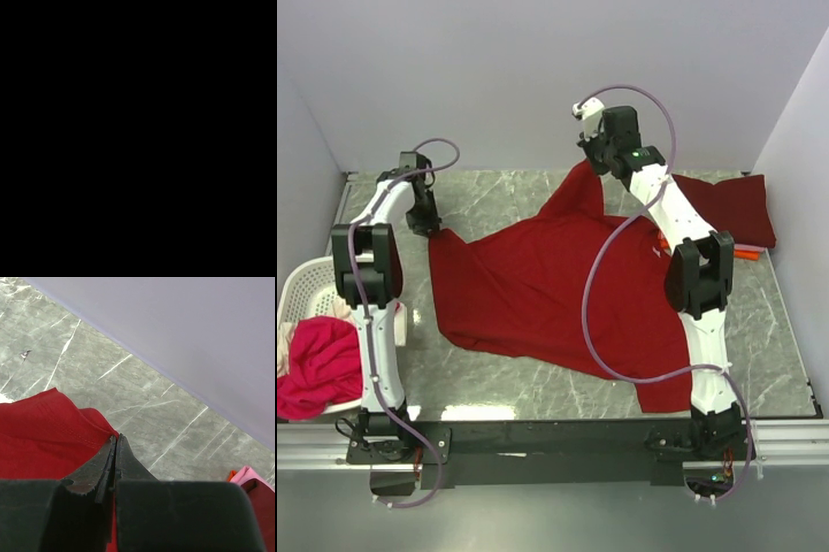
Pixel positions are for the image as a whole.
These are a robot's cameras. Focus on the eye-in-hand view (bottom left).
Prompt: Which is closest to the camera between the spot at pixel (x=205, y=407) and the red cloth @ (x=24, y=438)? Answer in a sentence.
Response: The red cloth @ (x=24, y=438) is the nearer one.

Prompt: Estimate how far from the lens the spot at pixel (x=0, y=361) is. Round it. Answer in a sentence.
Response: I'd estimate 29 cm.

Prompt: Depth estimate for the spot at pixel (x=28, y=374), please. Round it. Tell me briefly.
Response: Roughly 30 cm from the viewpoint.

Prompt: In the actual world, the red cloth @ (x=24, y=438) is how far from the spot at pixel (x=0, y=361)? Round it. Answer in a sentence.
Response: The distance is about 11 cm.

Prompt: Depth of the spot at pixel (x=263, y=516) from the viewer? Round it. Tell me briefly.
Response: Estimated at 30 cm.

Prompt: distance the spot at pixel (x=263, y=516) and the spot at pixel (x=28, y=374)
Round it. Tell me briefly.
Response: Best guess: 37 cm.

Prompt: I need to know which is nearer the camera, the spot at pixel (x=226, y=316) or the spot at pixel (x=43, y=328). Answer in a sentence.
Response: The spot at pixel (x=226, y=316) is nearer.

